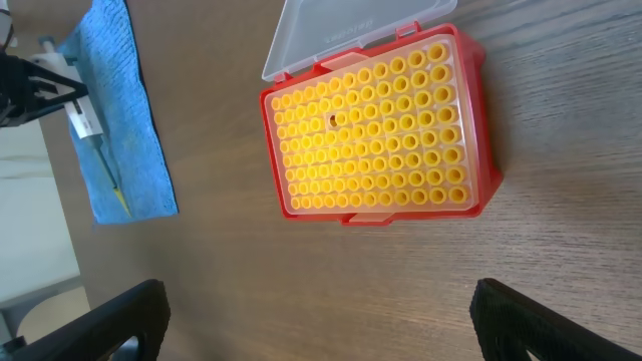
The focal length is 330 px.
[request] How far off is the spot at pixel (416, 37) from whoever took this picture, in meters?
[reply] Roughly 0.143 m.
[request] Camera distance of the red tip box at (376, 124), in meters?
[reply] Roughly 0.164 m.
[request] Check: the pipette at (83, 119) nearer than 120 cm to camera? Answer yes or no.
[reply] Yes.
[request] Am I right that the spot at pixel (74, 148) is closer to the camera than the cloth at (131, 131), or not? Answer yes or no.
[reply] No.
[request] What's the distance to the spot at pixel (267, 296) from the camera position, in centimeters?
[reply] Roughly 34.1 cm.
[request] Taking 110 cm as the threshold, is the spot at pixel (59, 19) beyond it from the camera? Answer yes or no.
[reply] No.
